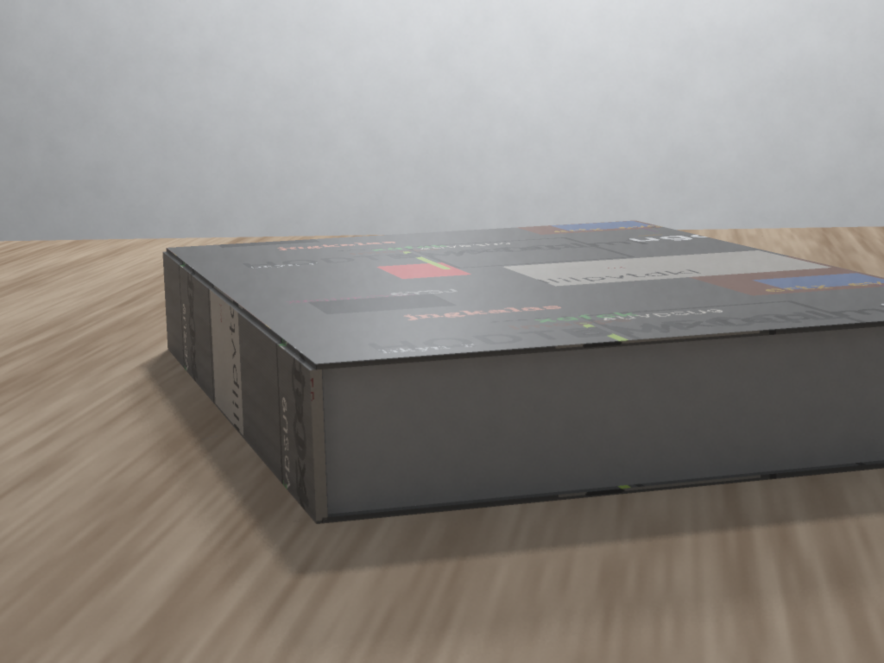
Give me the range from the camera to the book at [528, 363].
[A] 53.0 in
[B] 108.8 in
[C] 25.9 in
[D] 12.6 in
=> [D] 12.6 in
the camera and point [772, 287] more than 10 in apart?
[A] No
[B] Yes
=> [B] Yes
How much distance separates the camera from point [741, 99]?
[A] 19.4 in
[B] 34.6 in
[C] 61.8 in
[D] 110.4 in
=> [D] 110.4 in
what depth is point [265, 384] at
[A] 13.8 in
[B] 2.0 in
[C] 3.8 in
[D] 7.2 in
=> [A] 13.8 in
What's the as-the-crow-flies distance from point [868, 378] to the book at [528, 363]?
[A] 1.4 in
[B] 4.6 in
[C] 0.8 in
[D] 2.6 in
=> [D] 2.6 in
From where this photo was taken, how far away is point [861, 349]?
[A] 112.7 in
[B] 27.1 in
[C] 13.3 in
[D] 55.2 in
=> [C] 13.3 in
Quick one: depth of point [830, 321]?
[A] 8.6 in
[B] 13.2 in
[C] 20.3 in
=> [B] 13.2 in
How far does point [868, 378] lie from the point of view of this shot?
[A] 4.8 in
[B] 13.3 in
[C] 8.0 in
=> [B] 13.3 in
